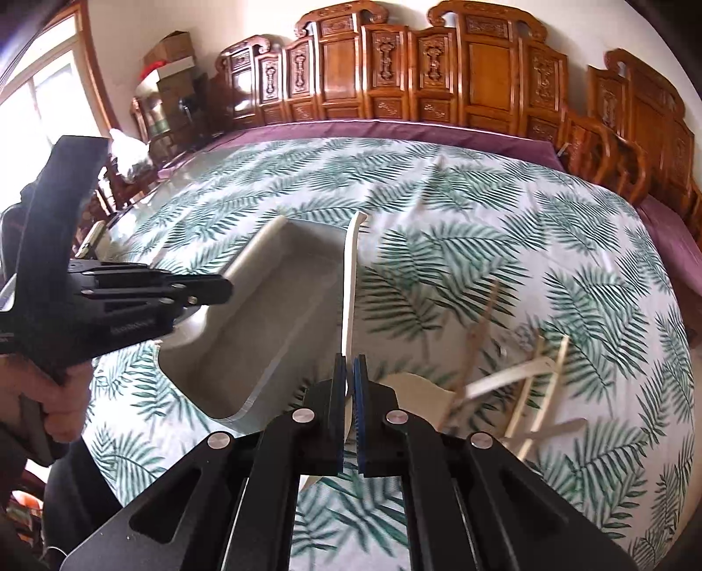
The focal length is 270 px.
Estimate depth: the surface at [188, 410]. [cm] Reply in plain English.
The distance from the camera to the surface at [188, 410] is 21.6 cm.
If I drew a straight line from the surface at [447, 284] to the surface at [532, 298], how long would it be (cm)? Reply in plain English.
Straight-line distance, the surface at [447, 284] to the surface at [532, 298]: 9.8 cm.
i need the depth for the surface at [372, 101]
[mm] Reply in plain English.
The camera sees the surface at [372, 101] at a depth of 1030 mm.
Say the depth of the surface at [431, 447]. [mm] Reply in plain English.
Looking through the camera, the surface at [431, 447] is about 66 mm away.
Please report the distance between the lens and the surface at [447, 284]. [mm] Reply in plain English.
The depth of the surface at [447, 284] is 269 mm.
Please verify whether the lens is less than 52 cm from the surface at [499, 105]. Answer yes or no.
no
